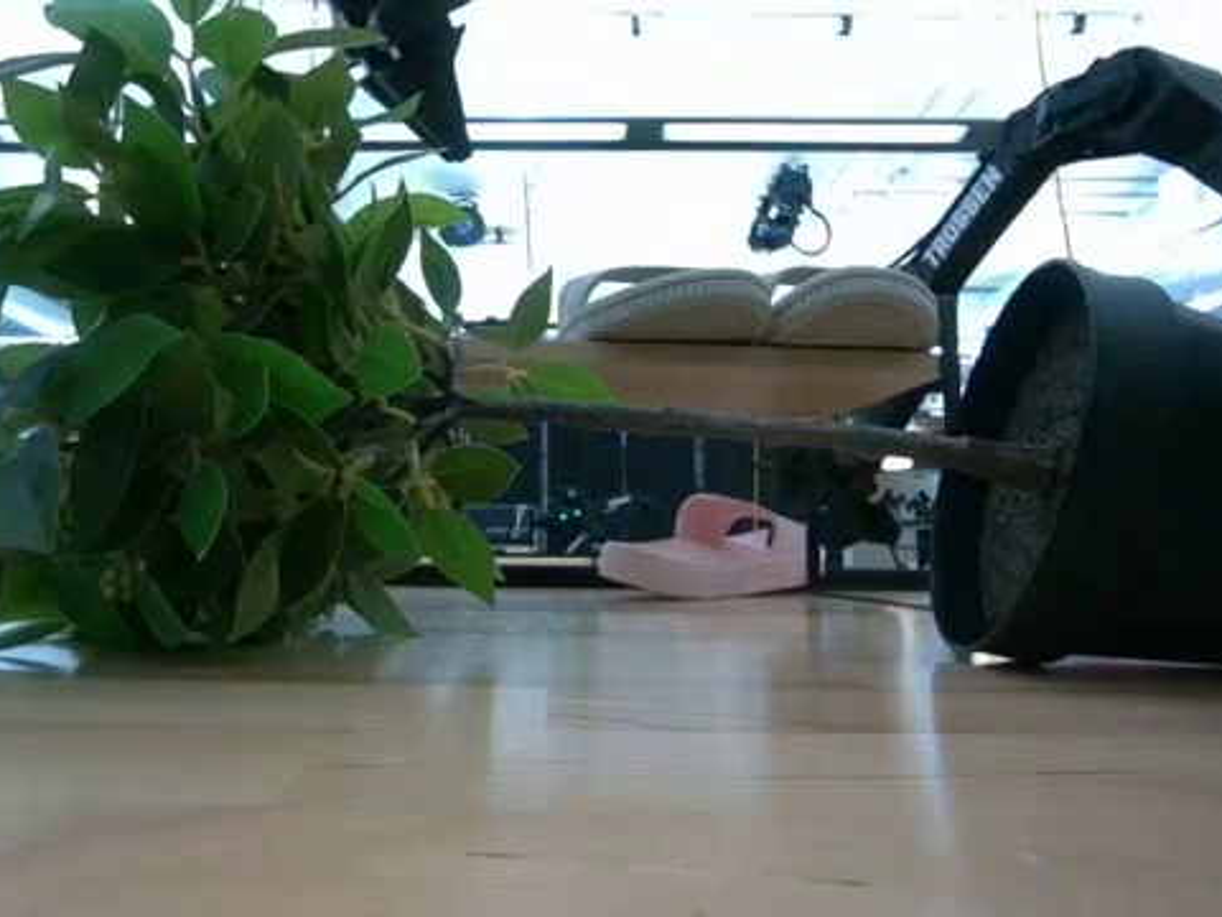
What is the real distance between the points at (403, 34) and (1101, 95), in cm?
46.1
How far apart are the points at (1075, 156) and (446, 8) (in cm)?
49.8
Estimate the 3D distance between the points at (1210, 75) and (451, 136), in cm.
49.5
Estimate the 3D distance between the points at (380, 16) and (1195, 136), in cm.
49.8
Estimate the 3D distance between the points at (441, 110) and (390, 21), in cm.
8.7
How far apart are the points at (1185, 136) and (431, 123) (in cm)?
47.1
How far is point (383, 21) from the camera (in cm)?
42.3
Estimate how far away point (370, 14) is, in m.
0.424
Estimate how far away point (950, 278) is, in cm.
71.4
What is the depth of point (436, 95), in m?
0.504
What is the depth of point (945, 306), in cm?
73.3
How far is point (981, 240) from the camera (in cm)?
68.7
